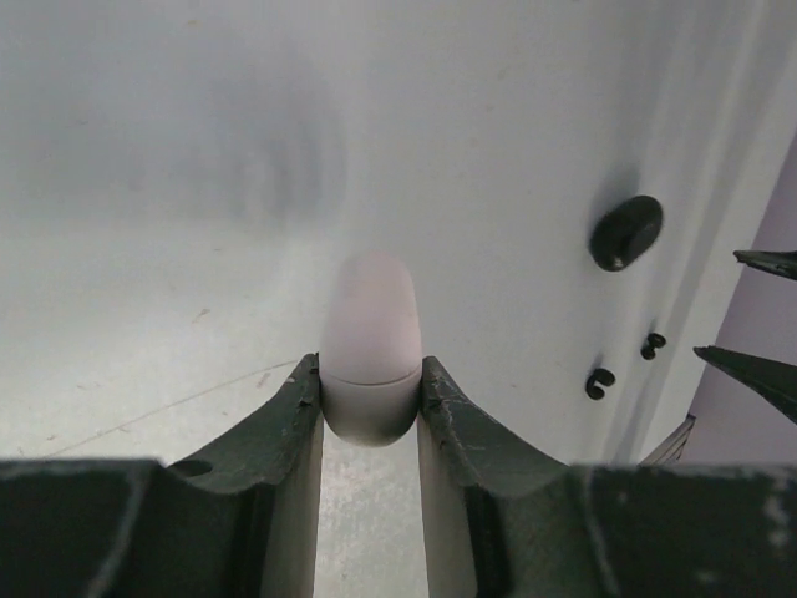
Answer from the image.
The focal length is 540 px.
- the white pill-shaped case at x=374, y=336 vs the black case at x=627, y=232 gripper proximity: white pill-shaped case
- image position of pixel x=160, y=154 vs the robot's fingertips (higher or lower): higher
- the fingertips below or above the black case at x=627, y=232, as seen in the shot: below
